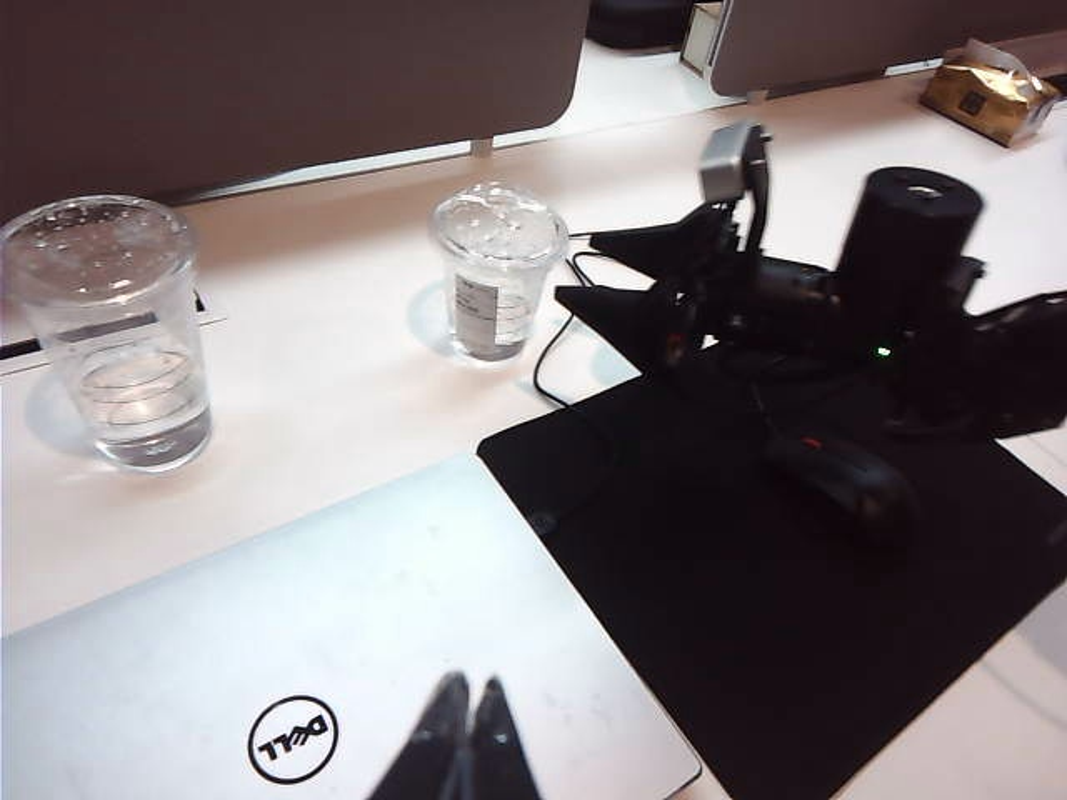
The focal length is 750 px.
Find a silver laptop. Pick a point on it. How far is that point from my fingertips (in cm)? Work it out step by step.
Where the fingertips would meet: pixel (473, 705), depth ≈ 9.5 cm
Silver laptop: pixel (199, 669), depth ≈ 37.3 cm
Ahead = object depth - fingertip depth = 37.3 - 9.5 = 27.8 cm
Right of the fingertips ≈ -16.1 cm
Down from the fingertips ≈ 9.3 cm
Straight-line distance = √(ahead² + right² + down²) = √(27.8² + (-16.1)² + 9.3²) = 33.4 cm
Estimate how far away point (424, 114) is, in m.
0.706
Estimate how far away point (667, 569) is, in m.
0.469
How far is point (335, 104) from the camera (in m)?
0.653
